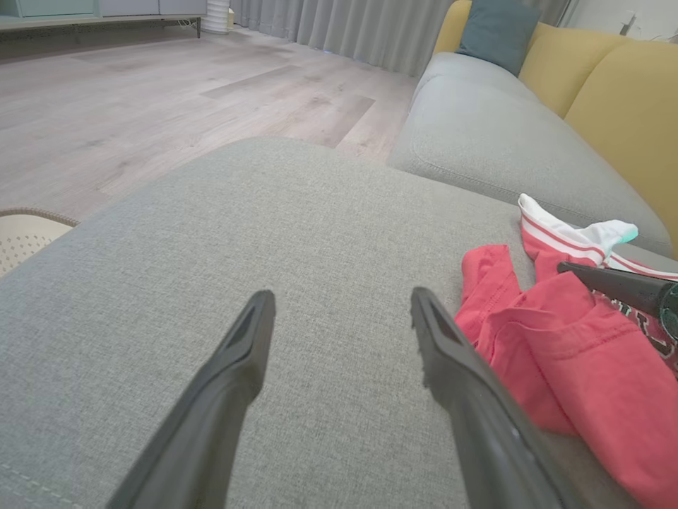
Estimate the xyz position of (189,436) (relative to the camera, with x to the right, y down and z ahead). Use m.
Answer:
(-0.027, 0.033, 0.061)

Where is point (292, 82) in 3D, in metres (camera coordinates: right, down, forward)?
(-0.295, -1.082, 2.204)

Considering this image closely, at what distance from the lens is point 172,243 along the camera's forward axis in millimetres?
272

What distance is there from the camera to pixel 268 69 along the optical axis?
2.33 metres

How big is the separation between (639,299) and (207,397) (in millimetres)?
296

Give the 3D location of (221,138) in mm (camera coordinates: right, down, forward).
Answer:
(-448, -443, 1332)

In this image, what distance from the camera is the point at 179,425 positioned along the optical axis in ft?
0.21

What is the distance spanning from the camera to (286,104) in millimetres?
1831

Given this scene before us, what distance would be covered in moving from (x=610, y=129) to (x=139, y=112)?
1662mm

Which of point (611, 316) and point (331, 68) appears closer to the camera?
point (611, 316)

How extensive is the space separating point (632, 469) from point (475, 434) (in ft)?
0.59

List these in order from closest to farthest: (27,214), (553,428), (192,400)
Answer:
(192,400), (553,428), (27,214)

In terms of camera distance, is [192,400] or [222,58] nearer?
[192,400]

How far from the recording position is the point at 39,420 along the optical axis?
0.17 m

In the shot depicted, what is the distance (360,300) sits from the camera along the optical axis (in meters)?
0.25

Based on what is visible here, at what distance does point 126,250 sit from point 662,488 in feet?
1.19

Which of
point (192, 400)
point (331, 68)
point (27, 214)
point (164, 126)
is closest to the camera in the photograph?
point (192, 400)

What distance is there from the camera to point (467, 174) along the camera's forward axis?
0.64m

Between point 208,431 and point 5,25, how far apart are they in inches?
85.90

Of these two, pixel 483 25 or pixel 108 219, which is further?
pixel 483 25

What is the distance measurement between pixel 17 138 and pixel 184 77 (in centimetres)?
99.8

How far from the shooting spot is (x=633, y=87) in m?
1.01

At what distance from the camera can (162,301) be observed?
8.94 inches
